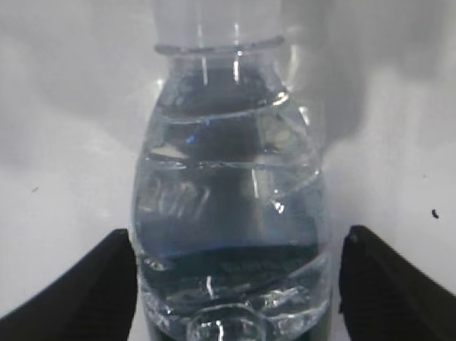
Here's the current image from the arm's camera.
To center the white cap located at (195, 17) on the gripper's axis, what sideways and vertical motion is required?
0.012 m to the left, then 0.054 m up
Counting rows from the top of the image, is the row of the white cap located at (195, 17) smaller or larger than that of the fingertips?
smaller
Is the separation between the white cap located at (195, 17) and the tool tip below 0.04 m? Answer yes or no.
no
